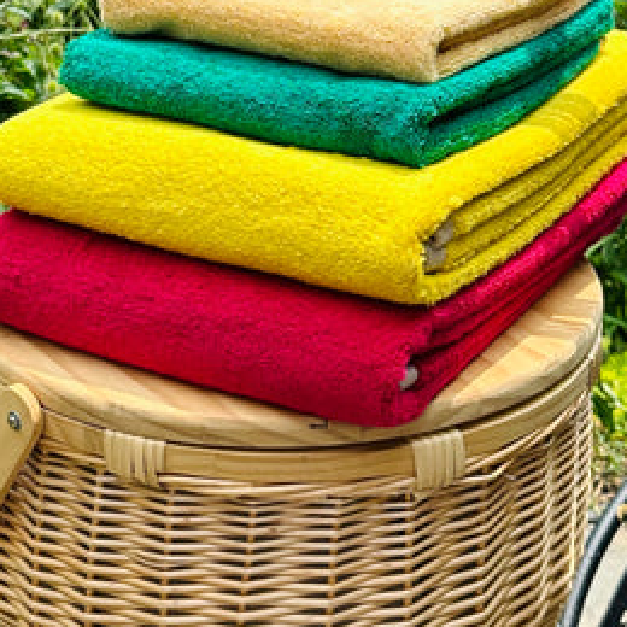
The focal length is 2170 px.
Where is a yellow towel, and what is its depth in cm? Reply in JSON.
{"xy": [329, 186], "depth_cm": 119.9}
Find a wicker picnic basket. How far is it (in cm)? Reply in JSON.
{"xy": [278, 584], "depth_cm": 123.0}
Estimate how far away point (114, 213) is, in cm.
125.9
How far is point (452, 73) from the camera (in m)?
1.233
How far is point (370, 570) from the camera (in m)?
1.238
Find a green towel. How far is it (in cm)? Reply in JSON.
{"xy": [331, 92], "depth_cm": 121.7}
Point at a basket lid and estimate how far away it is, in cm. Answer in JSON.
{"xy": [268, 423], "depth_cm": 120.8}
